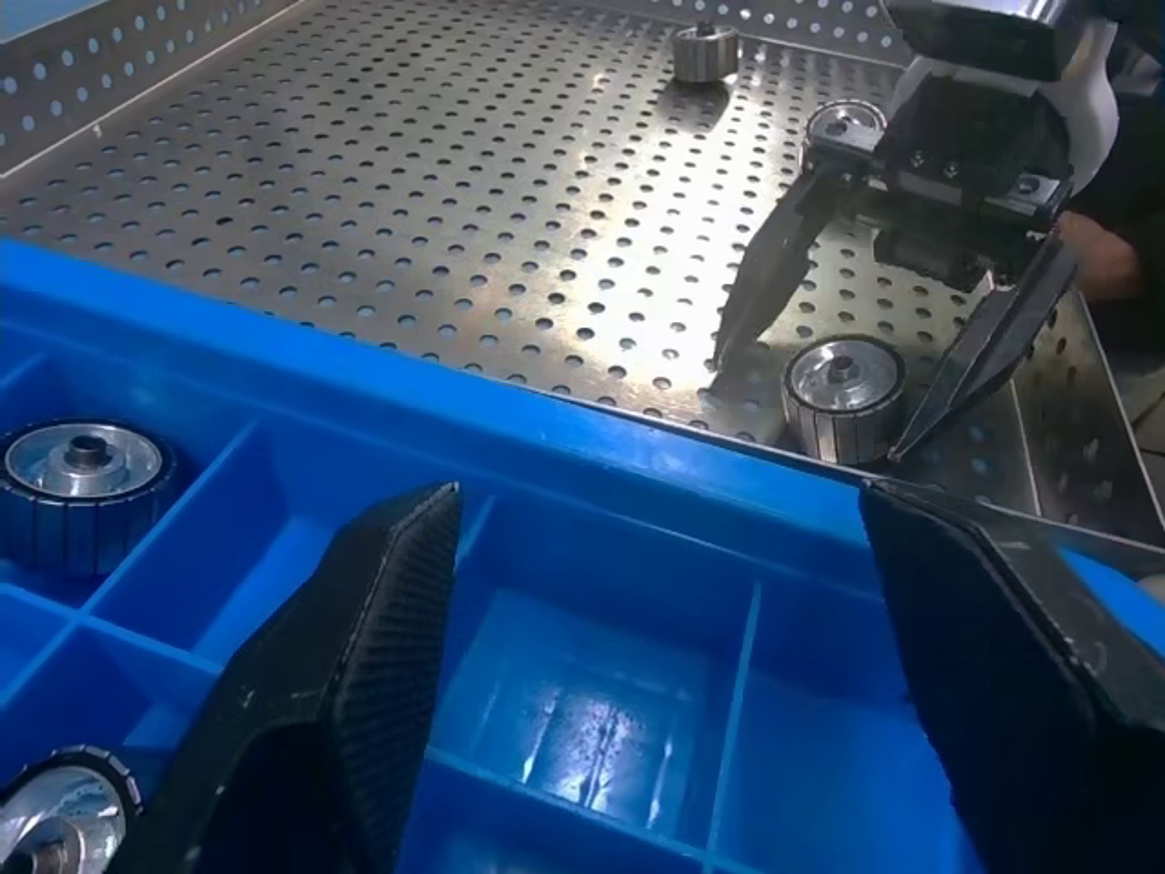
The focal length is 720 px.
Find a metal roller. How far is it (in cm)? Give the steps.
Position in the image: (843, 381)
Endpoints: (783, 400), (901, 400)
Size in pixels = 901 − 783 = 118 px
Physical size ≈ 3.5 cm
Distance = focal length × physical size ÷ size in pixels = 720 × 3.5 ÷ 118 = 21.4 cm
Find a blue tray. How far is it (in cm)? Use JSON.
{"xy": [674, 691], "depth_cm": 16.0}
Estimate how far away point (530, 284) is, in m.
0.280
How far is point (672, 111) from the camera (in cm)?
39.6
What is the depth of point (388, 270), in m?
0.280
